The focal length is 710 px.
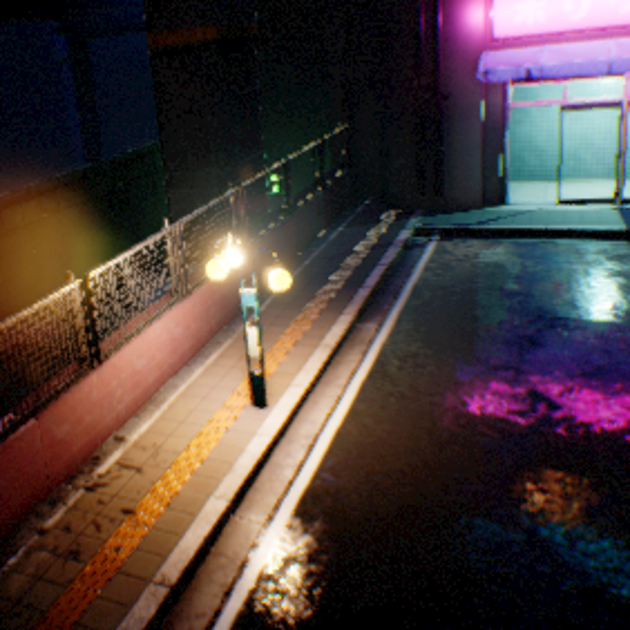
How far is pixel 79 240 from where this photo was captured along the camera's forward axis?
97.4 feet

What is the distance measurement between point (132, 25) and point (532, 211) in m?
47.6

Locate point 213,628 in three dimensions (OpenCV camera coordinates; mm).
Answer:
(-967, 2778, 6542)

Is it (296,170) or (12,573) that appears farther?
(296,170)

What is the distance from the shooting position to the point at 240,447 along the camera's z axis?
8.88 meters

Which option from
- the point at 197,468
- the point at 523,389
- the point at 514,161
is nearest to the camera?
the point at 197,468

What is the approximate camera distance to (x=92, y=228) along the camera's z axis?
3057cm

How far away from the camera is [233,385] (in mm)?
10431

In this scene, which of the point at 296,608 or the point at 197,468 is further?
the point at 197,468

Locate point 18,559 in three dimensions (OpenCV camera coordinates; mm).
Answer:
(-3014, 2483, 6957)

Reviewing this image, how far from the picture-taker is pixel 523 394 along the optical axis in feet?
34.4

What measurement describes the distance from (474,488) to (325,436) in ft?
6.20

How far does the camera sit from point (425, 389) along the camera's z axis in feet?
35.0

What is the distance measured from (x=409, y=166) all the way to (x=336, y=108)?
3.62m

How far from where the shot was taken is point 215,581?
7.05 meters

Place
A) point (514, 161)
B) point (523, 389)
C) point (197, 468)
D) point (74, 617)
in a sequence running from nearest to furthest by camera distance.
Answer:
point (74, 617)
point (197, 468)
point (523, 389)
point (514, 161)

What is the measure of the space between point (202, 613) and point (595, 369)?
22.4 ft

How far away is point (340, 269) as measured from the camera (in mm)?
15157

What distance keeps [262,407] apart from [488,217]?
33.7 ft

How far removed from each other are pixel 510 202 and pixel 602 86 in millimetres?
4076

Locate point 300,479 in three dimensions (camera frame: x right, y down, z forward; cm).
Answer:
(-26, 189, 866)

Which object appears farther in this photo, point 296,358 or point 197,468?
point 296,358

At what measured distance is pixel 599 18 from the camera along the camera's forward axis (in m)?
16.9
